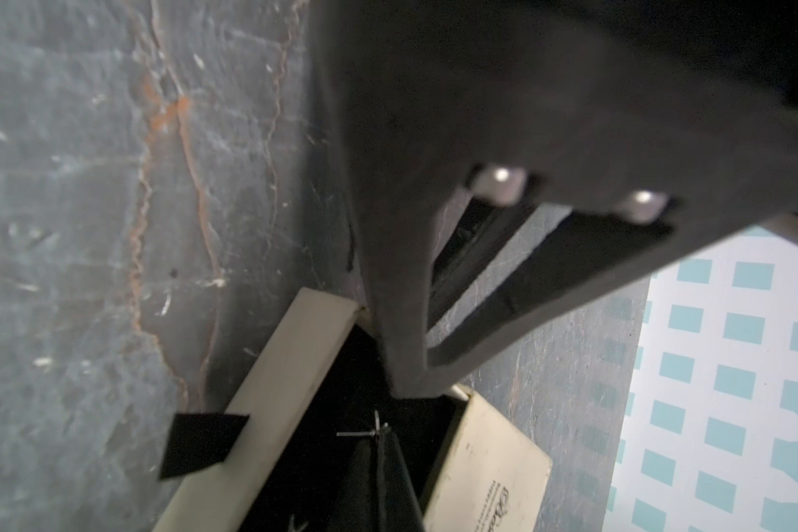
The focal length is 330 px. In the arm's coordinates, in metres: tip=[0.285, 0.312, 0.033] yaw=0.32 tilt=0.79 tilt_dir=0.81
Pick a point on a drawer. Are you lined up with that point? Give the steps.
Drawer: at (275, 397)
Spot straight below the gripper: (330, 432)
Gap right in the image ≈ -0.026 m
Gap up in the image ≈ 0.026 m
Image right, in the arm's axes = (cos(yaw), sin(yaw)) = (cos(0.32), sin(0.32)) = (0.949, 0.315)
Image up, in the arm's axes = (-sin(yaw), cos(yaw)) = (-0.315, 0.949)
Move = gap right × image right + gap up × image up = -0.026 × (0.949, 0.315) + 0.026 × (-0.315, 0.949) = (-0.033, 0.016) m
New position = tip + move = (0.285, 0.312) + (-0.033, 0.016) = (0.252, 0.328) m
Distance to move = √((-0.033)² + 0.016²) = 0.037 m
Lined up (within 0.02 m)? 0.037 ≥ 0.02, so no
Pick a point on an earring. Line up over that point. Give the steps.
Earring: at (358, 434)
Spot straight below the gripper: (330, 432)
Gap right in the image ≈ -0.004 m
Gap up in the image ≈ 0.010 m
Image right, in the arm's axes = (cos(yaw), sin(yaw)) = (cos(0.32), sin(0.32)) = (0.949, 0.315)
Image up, in the arm's axes = (-sin(yaw), cos(yaw)) = (-0.315, 0.949)
Move = gap right × image right + gap up × image up = -0.004 × (0.949, 0.315) + 0.010 × (-0.315, 0.949) = (-0.007, 0.008) m
New position = tip + move = (0.285, 0.312) + (-0.007, 0.008) = (0.278, 0.320) m
Distance to move = √((-0.007)² + 0.008²) = 0.011 m
Lined up before moving (within 0.02 m)? 0.011 < 0.02, so yes
